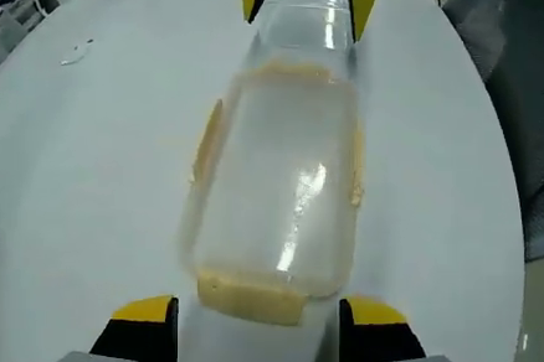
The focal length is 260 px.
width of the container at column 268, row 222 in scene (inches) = 4.6
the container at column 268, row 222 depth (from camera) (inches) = 6.5
